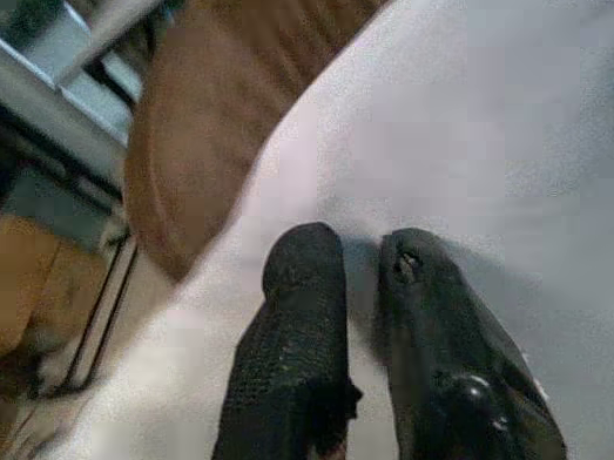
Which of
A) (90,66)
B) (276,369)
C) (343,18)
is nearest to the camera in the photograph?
(276,369)

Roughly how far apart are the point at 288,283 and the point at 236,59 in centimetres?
68.3

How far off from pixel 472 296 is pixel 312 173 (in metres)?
0.051

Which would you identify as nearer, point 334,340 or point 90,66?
point 334,340

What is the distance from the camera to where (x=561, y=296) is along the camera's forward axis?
101mm

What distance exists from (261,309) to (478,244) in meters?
0.056

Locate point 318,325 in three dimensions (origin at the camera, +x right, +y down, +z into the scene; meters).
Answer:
(0.002, 0.013, 0.065)

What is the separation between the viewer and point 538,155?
0.335 feet

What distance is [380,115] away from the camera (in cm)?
11.1

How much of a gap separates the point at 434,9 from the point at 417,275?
2.79 inches

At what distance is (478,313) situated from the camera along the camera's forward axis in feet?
0.218

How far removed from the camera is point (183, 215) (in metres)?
0.666

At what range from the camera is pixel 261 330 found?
0.216ft

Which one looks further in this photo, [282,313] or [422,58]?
[422,58]

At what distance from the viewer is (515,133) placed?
0.342 ft

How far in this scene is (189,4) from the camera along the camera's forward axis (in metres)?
0.729

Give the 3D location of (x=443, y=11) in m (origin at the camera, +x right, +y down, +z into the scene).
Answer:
(0.033, -0.052, 0.112)

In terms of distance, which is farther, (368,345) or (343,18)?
(343,18)

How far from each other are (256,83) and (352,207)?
641mm

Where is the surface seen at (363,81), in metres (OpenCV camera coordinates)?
(0.013, -0.036, 0.113)

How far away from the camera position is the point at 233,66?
699mm

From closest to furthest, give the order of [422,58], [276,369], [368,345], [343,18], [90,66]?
[276,369]
[368,345]
[422,58]
[343,18]
[90,66]
